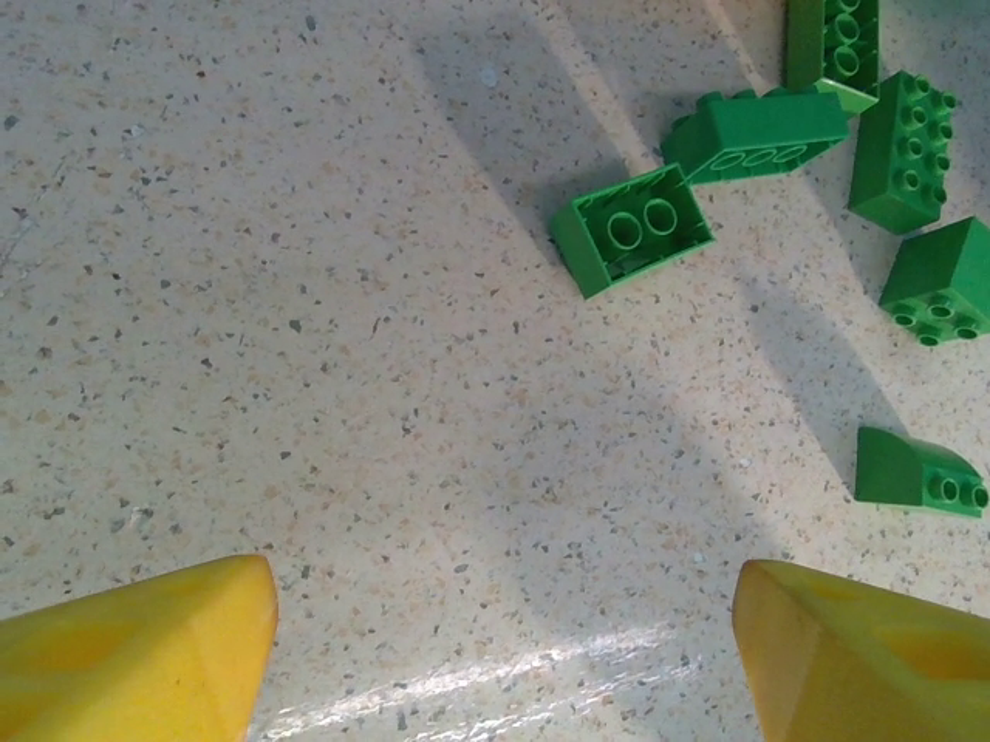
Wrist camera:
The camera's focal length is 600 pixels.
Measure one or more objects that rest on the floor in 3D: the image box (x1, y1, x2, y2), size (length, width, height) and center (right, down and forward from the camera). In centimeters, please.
- green toy brick: [551, 165, 713, 298], [5.2, 3.3, 2.3], [4.7, -5.0, 21.6] cm

